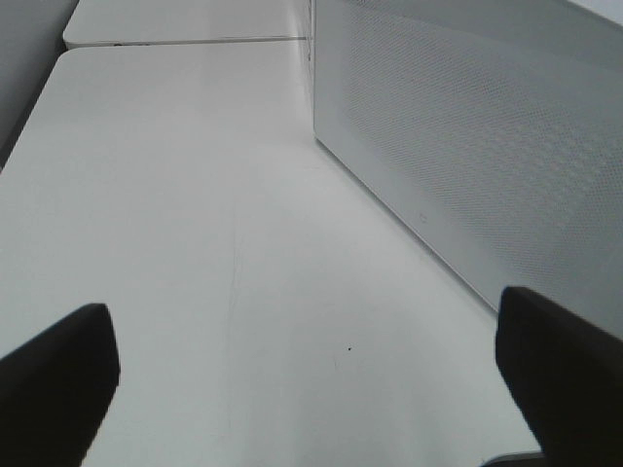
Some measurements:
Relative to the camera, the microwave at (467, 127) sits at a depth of 34.2 centimetres.
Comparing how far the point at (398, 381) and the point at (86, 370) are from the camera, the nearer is the point at (86, 370).
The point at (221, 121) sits 58.0 centimetres from the camera.
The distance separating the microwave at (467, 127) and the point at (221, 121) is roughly 32.7 centimetres.
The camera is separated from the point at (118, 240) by 46.1 centimetres.
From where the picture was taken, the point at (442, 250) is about 43.3 centimetres away.
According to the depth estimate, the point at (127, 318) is 40.6 centimetres from the camera.
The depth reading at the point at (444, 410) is 35.4 centimetres.
